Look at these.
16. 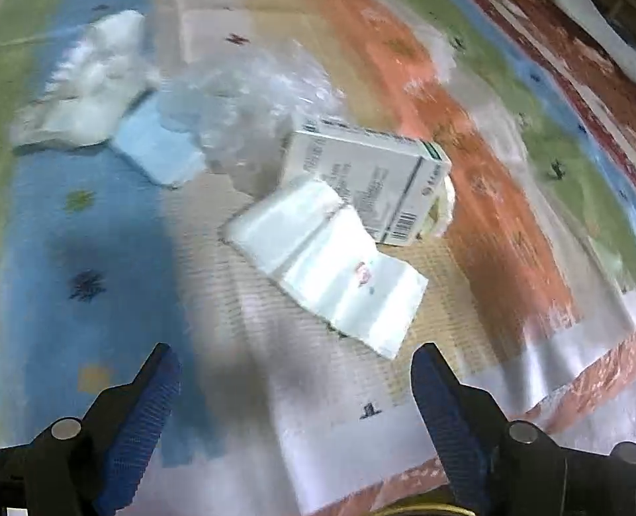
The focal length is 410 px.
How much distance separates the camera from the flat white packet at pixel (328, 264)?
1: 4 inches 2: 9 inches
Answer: 2
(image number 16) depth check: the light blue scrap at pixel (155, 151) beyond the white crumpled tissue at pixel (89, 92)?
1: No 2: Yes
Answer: 2
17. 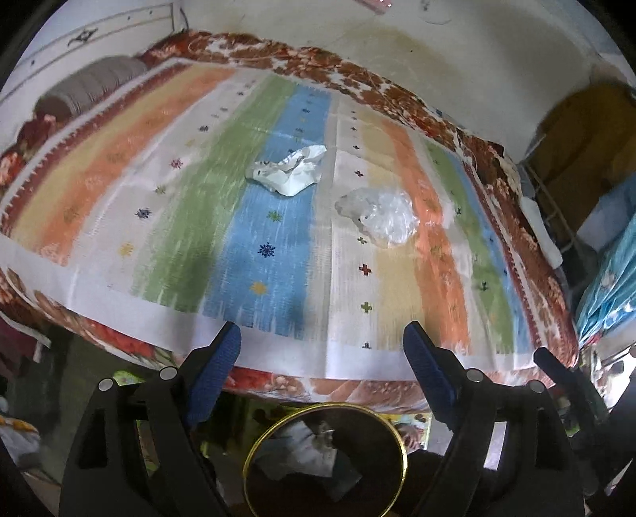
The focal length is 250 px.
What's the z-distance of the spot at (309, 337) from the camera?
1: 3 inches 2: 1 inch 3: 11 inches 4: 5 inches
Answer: 3
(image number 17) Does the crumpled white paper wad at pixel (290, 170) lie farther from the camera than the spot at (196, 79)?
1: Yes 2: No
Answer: 2
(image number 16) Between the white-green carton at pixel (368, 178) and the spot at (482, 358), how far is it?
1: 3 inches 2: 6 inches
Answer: 2
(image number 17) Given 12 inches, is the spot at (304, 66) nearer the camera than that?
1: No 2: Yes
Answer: 1
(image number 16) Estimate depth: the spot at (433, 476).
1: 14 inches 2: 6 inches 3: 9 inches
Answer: 3
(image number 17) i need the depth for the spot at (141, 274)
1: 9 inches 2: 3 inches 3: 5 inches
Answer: 1
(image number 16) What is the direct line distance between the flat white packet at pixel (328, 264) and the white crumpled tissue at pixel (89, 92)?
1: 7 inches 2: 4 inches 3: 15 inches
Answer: 1
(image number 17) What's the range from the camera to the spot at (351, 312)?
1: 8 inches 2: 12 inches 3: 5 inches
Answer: 2
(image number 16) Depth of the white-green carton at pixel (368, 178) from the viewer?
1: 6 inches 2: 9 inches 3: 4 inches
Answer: 2
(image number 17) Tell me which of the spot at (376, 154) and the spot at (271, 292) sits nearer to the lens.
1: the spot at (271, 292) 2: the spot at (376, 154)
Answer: 1
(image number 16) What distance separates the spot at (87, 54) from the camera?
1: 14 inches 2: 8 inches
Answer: 2
